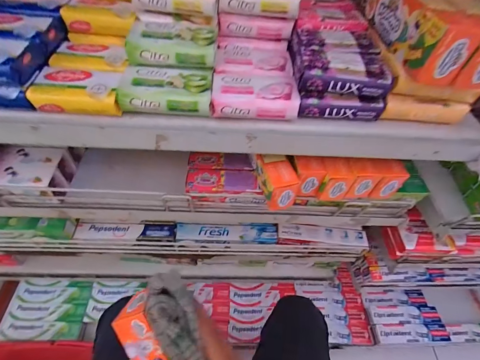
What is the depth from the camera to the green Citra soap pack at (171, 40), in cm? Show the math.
Edges: (125, 40), (216, 45)
Real size across the line of sight ≈ 9.0 cm
Apparent size = sqrt((216 - 125)^2 + (45 - 40)^2) = 91 px
Focal length ≈ 270 px
Depth = focal length * real size / apparent size = 270 * 9.0 / 91 = 26.7 cm
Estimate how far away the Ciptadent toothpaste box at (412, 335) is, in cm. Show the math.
Edges: (374, 334), (449, 334)
Real size across the line of sight ≈ 21.3 cm
Apparent size = 449 - 374 = 75 px
Depth = focal length * real size / apparent size = 270 * 21.3 / 75 = 76.7 cm
